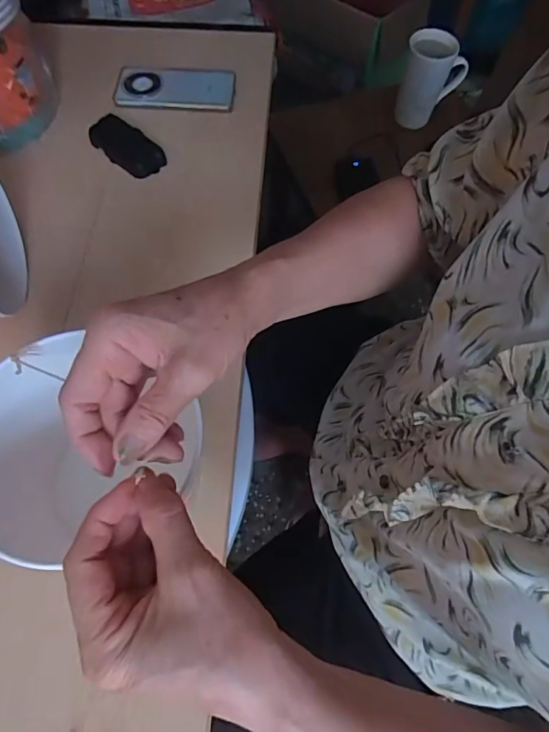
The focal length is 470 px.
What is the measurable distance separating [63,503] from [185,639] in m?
0.190

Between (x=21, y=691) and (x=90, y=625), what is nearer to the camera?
(x=90, y=625)

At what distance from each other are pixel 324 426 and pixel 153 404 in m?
0.284

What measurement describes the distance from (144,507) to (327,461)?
26.5 cm

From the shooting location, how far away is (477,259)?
11.88 inches

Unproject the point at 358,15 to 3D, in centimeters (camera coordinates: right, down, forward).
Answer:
(25.0, -104.5, 140.2)

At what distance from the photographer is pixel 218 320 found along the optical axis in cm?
25.8

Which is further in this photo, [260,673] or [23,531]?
[23,531]

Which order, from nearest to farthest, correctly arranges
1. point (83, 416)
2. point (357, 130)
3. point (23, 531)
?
point (83, 416) < point (23, 531) < point (357, 130)

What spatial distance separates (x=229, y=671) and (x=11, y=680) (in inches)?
13.79

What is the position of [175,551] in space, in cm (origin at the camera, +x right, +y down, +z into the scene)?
(-4.8, 9.0, 22.8)

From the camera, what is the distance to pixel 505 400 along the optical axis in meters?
0.255

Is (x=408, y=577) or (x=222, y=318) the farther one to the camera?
(x=408, y=577)

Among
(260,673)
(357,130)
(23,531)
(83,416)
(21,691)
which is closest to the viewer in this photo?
(260,673)

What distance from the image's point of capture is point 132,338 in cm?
24.8

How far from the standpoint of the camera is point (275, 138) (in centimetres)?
84.8

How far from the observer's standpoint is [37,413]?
1.169ft

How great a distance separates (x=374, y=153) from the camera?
889 millimetres

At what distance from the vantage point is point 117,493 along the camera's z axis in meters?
0.247

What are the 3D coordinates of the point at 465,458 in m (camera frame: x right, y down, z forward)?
(0.113, 0.054, 0.274)

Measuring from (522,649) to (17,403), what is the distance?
0.352 m

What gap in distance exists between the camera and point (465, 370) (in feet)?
0.918

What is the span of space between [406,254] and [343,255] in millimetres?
70
